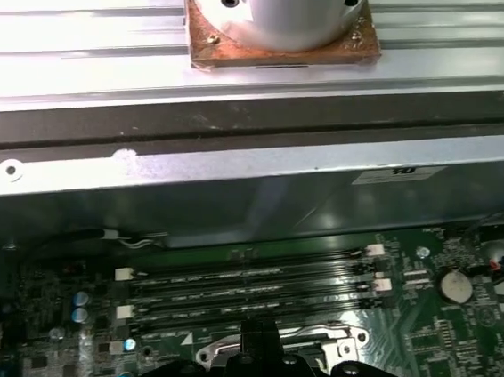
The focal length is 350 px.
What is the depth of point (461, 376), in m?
0.21
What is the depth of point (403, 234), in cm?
23.3
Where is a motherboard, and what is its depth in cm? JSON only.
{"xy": [400, 301], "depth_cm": 22.0}
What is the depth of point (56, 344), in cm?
19.6
